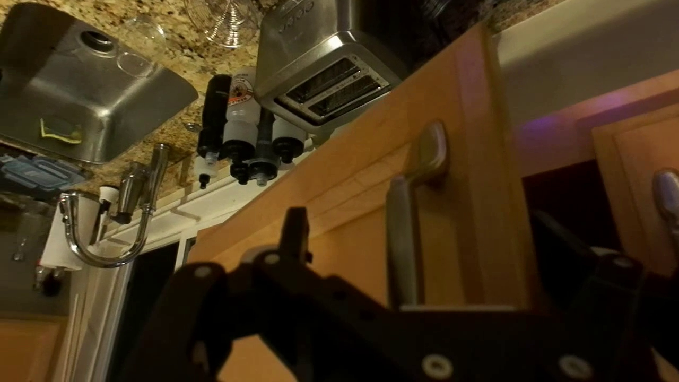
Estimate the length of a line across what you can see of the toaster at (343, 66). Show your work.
Actual span: about 28.0 cm
Edges: (257, 66), (411, 66)
Span in the image = 411 - 257 = 154 px
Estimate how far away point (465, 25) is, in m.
0.697
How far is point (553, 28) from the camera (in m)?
0.616
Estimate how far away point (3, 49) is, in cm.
122.1
